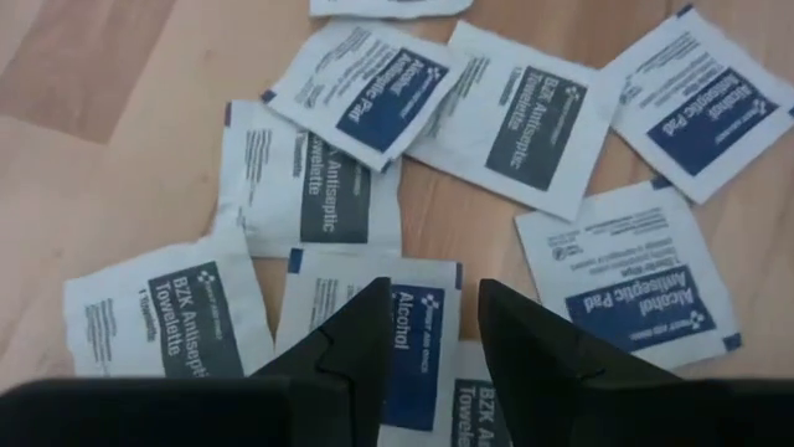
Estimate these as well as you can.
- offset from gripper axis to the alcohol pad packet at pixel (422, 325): left: 0.1 inches, down: 0.4 inches
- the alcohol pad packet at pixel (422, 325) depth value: 4.3 inches
